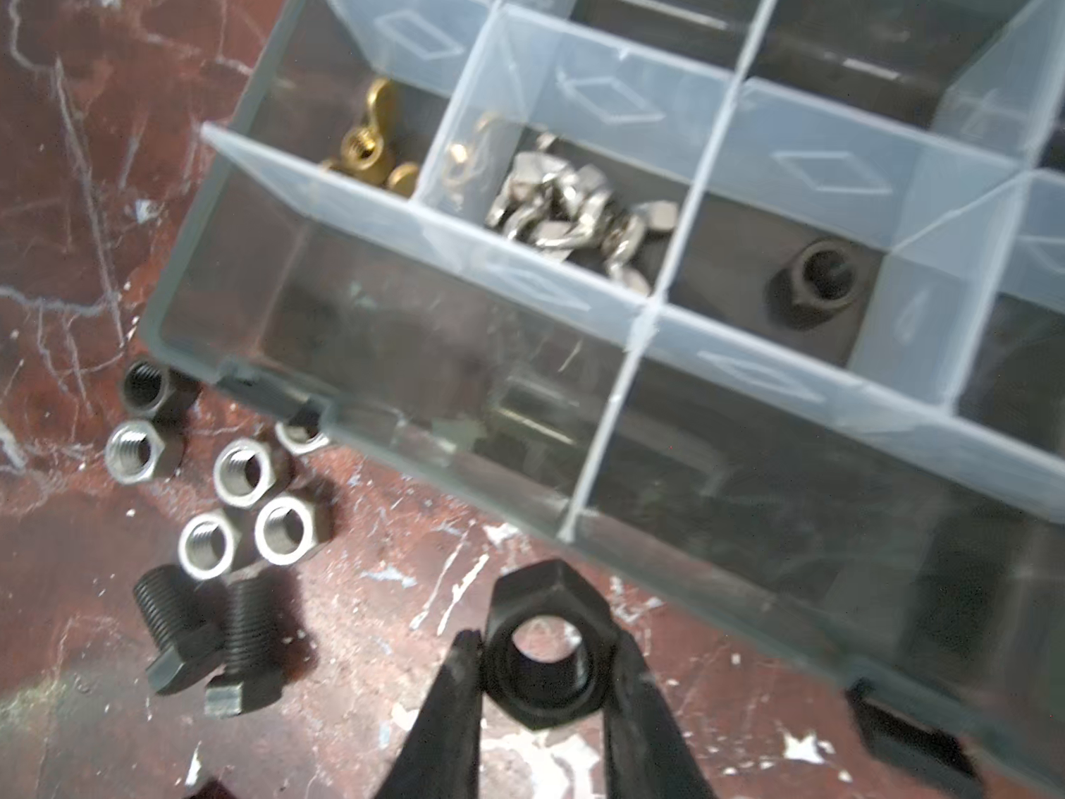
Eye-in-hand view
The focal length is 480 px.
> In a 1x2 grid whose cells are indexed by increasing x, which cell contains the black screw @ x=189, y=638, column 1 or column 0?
column 0
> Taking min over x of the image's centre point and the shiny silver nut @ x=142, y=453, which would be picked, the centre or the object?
the object
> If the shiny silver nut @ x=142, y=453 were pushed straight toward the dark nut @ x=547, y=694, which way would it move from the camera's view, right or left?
right
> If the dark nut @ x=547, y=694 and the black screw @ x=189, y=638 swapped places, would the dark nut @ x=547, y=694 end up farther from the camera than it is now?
yes
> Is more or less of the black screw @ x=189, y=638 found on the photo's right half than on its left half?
less
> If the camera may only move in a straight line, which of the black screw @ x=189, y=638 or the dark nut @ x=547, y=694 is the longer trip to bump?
the black screw
